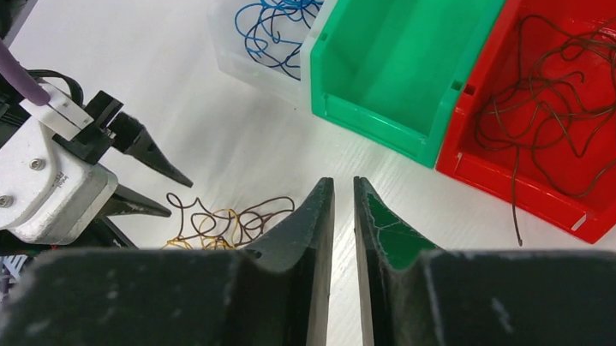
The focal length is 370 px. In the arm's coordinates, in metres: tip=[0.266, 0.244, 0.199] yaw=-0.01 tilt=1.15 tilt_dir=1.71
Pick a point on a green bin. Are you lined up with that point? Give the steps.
Green bin: at (399, 44)
Going straight down, the gripper lands at: (412, 209)
Error right in the picture: about -0.005 m
Error up in the picture: about 0.157 m
Picture right, in the arm's axes = (cos(yaw), sin(yaw)) = (cos(-0.01), sin(-0.01)) = (1.000, -0.010)
Picture up, in the arm's axes = (-sin(yaw), cos(yaw)) = (0.010, 1.000)
Move = error right * picture right + error up * picture up = -0.005 * (1.000, -0.010) + 0.157 * (0.010, 1.000) = (-0.003, 0.157) m
Goal = tip + move = (0.266, 0.244) + (-0.003, 0.157) = (0.263, 0.401) m
Length of the move = sqrt((-0.003)^2 + 0.157^2) = 0.157 m
Lined up (within 0.02 m)? 0.157 >= 0.02, so no
